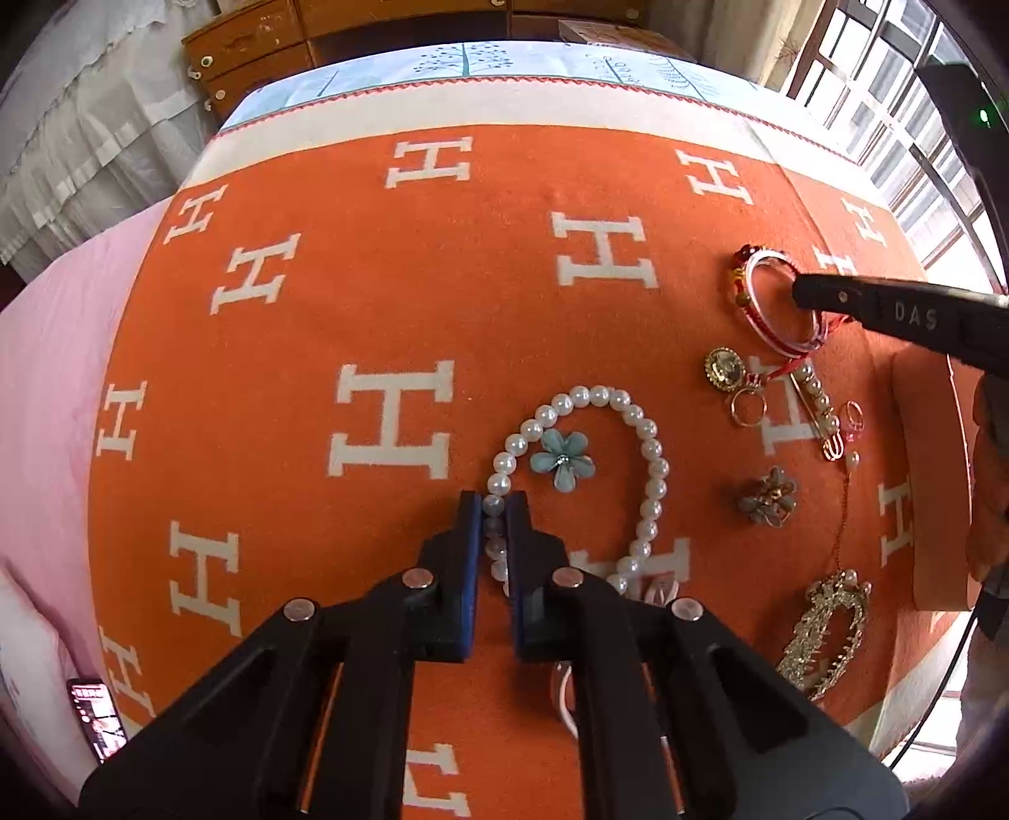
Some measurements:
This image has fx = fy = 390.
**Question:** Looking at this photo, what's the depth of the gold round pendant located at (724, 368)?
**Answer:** about 14.0 cm

